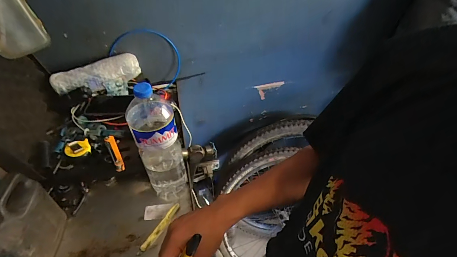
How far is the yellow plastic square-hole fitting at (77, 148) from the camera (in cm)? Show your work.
Edges: (64, 152), (90, 145)
Actual size across the view ≈ 7.0 cm
Apparent size = √((90 − 64)² + (152 − 145)²) = 27 px
Focal length ≈ 250 px
Distance = focal length × actual size / apparent size = 250 × 7.0 / 27 = 64.8 cm
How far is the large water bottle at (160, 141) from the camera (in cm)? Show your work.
Edges: (137, 83), (179, 197)
Actual size across the view ≈ 26.4 cm
Apparent size = √((179 − 137)² + (197 − 83)²) = 121 px
Distance = focal length × actual size / apparent size = 250 × 26.4 / 121 = 54.5 cm
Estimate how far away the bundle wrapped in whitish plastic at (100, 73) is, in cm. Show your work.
Edges: (52, 88), (138, 62)
Actual size across the view ≈ 27.5 cm
Apparent size = √((138 − 52)² + (88 − 62)²) = 90 px
Distance = focal length × actual size / apparent size = 250 × 27.5 / 90 = 76.4 cm
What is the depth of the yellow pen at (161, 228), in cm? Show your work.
Edges: (179, 203), (139, 254)
Actual size across the view ≈ 14.8 cm
Apparent size = √((179 − 139)² + (254 − 203)²) = 65 px
Distance = focal length × actual size / apparent size = 250 × 14.8 / 65 = 56.9 cm
